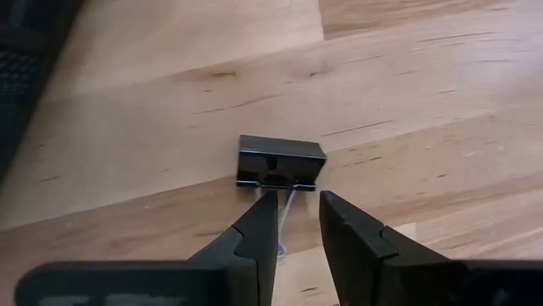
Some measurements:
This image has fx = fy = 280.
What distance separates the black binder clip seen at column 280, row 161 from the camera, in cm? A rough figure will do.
Close to 10 centimetres.
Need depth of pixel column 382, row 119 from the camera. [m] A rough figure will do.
That's 0.11 metres.
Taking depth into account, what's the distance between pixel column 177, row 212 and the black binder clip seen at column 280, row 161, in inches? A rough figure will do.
Close to 2 inches.
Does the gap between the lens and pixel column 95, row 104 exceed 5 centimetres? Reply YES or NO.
YES
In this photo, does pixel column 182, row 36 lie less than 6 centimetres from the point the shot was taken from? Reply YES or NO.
NO
